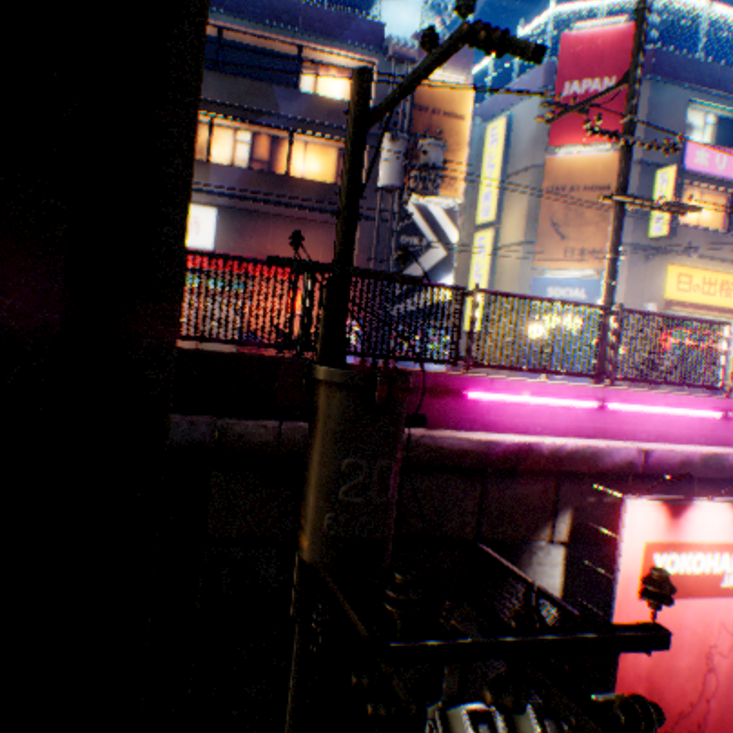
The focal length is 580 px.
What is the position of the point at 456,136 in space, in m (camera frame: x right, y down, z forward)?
(3.28, -8.66, 22.07)

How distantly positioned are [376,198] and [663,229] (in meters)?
10.2

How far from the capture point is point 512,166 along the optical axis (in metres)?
24.7

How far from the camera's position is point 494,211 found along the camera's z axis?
2510cm

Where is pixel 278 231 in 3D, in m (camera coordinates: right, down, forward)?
(-3.23, -4.87, 20.51)

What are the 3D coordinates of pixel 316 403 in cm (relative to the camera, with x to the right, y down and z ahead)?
(-43, 30, 473)

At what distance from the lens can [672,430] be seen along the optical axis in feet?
31.2

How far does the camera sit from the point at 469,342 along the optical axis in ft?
27.9

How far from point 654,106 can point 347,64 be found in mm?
11259

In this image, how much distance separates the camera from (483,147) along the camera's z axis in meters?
26.4

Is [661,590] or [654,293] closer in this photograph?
[661,590]

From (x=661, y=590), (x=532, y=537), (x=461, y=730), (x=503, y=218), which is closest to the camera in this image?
(x=461, y=730)

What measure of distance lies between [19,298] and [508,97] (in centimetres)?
2590

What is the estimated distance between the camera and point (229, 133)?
2034 cm

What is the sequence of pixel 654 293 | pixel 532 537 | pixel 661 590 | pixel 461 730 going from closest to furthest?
pixel 461 730 → pixel 661 590 → pixel 532 537 → pixel 654 293

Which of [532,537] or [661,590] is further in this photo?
[532,537]

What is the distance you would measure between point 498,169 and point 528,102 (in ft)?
9.05

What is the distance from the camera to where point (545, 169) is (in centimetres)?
2305

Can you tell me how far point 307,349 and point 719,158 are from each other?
2192 cm

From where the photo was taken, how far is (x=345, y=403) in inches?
179

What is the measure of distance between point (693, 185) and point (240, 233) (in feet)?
56.2

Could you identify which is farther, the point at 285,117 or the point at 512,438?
the point at 285,117

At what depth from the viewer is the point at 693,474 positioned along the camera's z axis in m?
9.02
